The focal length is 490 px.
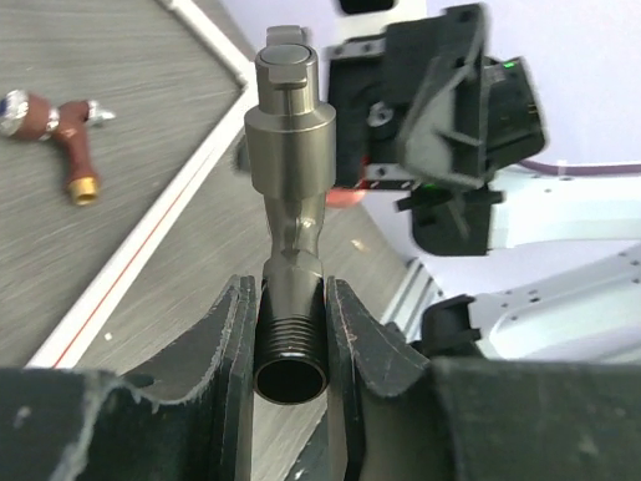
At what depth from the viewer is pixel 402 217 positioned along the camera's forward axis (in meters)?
0.842

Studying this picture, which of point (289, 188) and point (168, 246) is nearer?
point (289, 188)

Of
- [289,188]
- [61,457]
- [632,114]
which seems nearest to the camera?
[61,457]

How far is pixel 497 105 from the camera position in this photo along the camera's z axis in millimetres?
332

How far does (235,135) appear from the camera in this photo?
60.7 centimetres

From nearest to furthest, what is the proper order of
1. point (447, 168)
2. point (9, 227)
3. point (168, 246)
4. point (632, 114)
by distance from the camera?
point (447, 168), point (9, 227), point (168, 246), point (632, 114)

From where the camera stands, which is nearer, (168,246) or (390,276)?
(168,246)

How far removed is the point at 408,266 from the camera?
85.0cm

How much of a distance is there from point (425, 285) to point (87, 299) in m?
0.604

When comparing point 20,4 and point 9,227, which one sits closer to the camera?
point 9,227

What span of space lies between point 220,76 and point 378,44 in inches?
16.60

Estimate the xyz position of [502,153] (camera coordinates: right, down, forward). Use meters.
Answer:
(0.132, -0.063, 0.359)

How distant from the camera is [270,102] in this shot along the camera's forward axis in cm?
14.1

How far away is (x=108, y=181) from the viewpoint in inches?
17.17

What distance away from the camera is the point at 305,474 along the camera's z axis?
448 mm

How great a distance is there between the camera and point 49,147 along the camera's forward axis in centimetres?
40.4

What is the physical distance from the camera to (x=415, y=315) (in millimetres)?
763

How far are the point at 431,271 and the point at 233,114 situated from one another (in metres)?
0.453

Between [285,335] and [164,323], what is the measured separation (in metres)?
0.315

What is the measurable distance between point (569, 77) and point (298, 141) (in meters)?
0.671

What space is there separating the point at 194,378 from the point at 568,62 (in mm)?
746

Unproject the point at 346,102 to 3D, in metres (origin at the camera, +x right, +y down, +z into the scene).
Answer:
(0.017, -0.088, 0.312)

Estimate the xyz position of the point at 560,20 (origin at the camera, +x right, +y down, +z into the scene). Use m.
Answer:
(0.325, -0.298, 0.661)
